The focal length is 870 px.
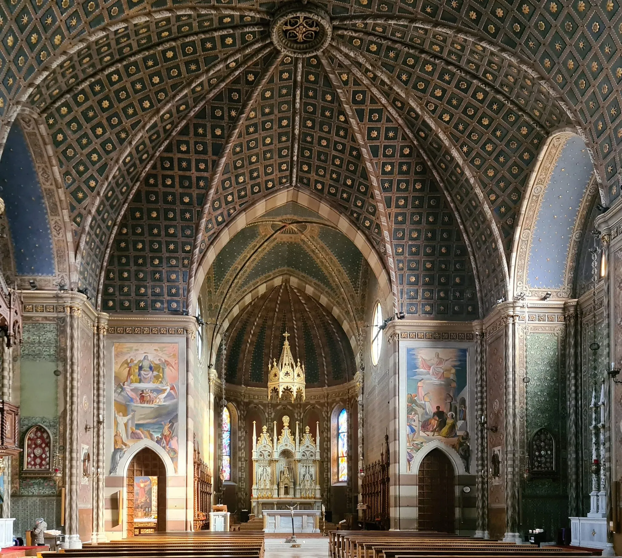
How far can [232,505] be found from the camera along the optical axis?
45.6 metres

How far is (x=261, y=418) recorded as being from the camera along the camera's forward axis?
1869 inches

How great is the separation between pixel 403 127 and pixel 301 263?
14.6 meters

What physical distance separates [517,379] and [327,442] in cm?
2204

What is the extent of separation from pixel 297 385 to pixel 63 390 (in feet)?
65.1

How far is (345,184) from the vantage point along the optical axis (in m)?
30.4

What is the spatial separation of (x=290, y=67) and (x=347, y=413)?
23.7m

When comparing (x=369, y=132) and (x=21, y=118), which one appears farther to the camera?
(x=369, y=132)

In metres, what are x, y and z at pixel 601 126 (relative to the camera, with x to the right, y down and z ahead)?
(6.54, -3.44, 19.53)

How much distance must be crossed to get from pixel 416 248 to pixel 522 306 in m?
5.21

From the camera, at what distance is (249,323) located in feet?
150

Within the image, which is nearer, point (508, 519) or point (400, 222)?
point (508, 519)

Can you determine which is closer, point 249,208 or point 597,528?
point 597,528

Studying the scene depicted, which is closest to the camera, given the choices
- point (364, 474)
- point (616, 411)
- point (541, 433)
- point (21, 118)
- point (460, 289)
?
point (616, 411)

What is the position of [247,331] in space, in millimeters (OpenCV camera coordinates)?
(-3384, 2794, 46062)

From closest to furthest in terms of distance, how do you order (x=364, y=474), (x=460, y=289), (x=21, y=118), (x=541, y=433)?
(x=21, y=118), (x=541, y=433), (x=460, y=289), (x=364, y=474)

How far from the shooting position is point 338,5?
23.5 metres

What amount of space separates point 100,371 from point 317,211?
31.9 feet

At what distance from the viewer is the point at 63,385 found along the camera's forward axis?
24.5m

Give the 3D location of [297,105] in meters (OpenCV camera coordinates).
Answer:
(-0.43, -5.57, 27.80)

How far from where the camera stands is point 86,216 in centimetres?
2569

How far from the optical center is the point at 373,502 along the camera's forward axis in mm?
36250

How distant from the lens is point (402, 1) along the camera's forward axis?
22.7m
